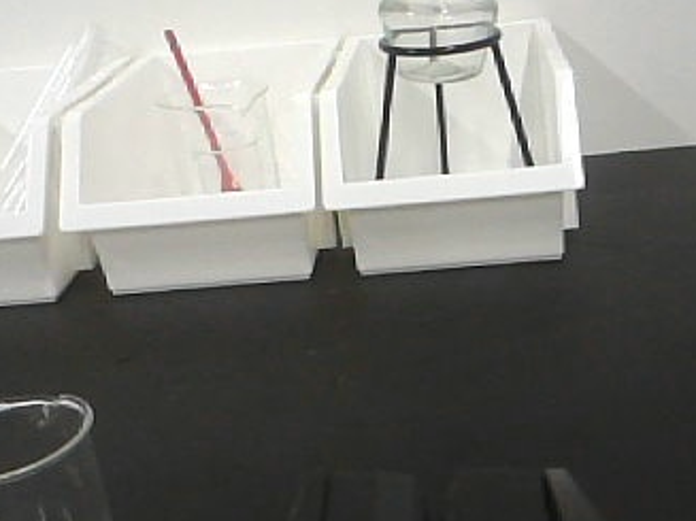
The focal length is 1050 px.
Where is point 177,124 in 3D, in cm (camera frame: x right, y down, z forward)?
(-12.3, -9.9, 77.9)

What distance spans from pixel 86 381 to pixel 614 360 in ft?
0.901

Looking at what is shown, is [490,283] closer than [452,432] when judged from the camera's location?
No

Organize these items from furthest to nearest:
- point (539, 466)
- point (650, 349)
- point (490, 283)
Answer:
point (490, 283) → point (650, 349) → point (539, 466)

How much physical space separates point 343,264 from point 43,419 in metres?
0.293

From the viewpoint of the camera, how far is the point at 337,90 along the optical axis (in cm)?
63.6

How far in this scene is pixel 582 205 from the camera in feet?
2.353

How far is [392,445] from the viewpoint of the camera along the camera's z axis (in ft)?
1.536

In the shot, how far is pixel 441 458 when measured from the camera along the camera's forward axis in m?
0.454

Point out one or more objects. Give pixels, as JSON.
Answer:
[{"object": "beaker", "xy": [20, 515]}]

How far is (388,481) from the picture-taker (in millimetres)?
109

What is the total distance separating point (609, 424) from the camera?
0.461 meters

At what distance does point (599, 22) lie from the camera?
2.579 ft

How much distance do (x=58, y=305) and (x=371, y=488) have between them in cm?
58.6

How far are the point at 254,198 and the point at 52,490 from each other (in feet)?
0.942

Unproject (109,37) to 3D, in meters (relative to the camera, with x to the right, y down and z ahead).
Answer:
(-0.180, -0.170, 0.821)

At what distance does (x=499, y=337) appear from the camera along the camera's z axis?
1.807 feet

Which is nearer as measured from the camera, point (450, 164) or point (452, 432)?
point (452, 432)
